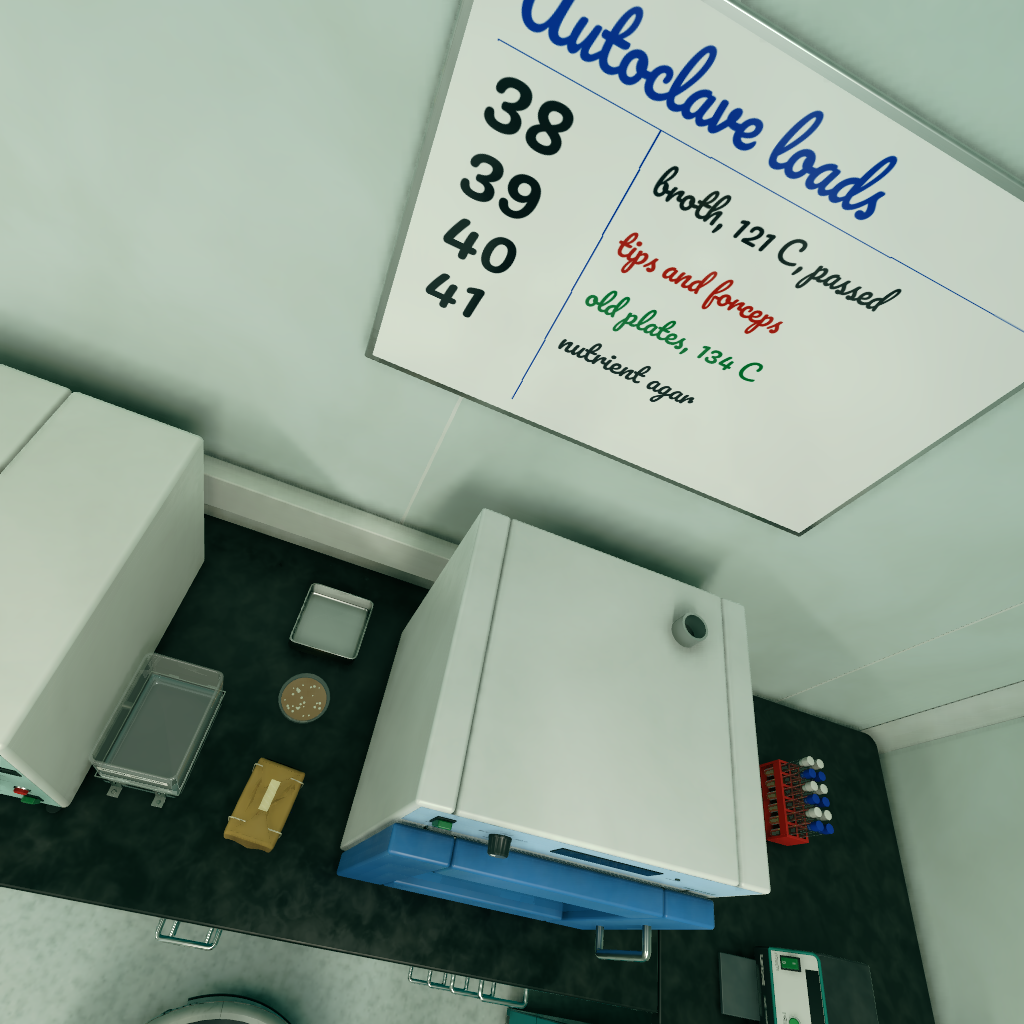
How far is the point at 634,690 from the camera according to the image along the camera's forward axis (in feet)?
2.930

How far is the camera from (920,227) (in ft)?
2.201

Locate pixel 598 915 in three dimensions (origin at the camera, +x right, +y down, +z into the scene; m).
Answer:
(0.142, 0.661, 1.002)

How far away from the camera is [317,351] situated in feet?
3.146

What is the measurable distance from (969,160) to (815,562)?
29.12 inches

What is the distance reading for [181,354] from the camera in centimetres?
100.8

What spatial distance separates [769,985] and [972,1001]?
0.509 m

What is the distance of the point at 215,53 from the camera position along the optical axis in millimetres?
655

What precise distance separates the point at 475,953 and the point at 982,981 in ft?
3.717

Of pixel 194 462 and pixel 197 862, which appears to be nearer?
pixel 194 462

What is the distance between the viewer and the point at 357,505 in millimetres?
1269

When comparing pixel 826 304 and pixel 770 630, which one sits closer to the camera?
pixel 826 304

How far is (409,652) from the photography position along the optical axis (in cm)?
115.2

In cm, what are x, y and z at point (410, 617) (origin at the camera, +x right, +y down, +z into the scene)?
(-23.4, 24.3, 140.7)

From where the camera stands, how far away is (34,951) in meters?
1.470

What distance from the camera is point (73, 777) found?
95.5 centimetres

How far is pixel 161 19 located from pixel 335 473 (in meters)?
0.710

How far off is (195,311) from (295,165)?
0.318 metres

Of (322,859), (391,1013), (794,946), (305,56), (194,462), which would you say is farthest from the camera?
(391,1013)

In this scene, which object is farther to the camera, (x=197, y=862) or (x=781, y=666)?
(x=781, y=666)

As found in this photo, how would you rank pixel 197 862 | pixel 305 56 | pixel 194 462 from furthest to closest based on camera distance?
1. pixel 197 862
2. pixel 194 462
3. pixel 305 56

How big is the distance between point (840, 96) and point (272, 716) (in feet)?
4.156

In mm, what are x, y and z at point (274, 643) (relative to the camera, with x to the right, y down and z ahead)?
(-490, 271, 1260)
